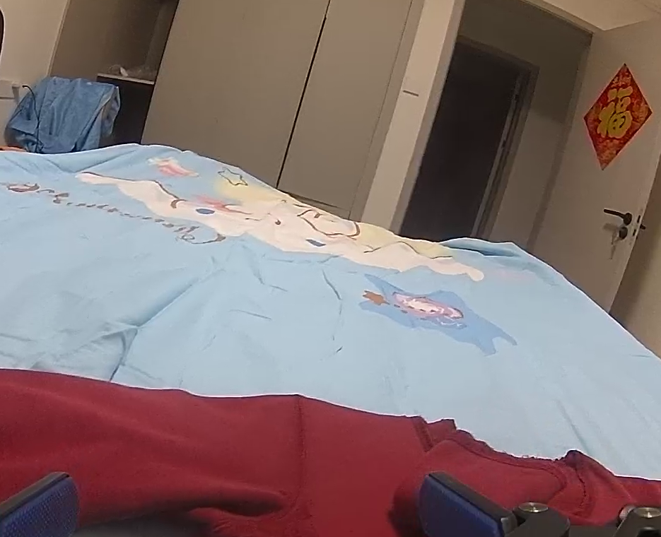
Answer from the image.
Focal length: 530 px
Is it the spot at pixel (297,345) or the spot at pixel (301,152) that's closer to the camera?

The spot at pixel (297,345).

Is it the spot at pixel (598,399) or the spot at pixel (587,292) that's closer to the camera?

The spot at pixel (598,399).

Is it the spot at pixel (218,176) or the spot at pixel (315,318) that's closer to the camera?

The spot at pixel (315,318).

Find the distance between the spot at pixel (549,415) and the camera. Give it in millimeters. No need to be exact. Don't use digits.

Five hundred thirty-one millimetres.

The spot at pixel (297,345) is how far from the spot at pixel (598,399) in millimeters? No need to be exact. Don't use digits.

Four hundred fifteen millimetres.

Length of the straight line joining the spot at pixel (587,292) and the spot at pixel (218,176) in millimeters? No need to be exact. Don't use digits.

One thousand seven hundred sixty millimetres.

